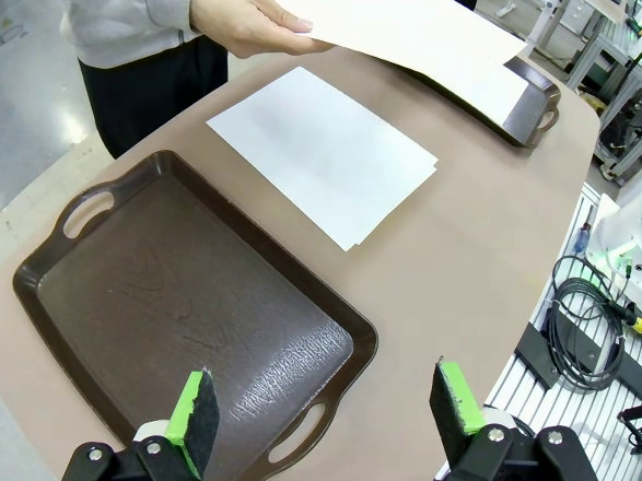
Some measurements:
range the point at column 631, row 208 to the point at column 337, row 236 (cm): 66.5
depth reading for the point at column 337, row 236 (cm): 51.3
greater camera distance (the point at column 256, row 266, the point at column 500, row 203): point at column 500, row 203
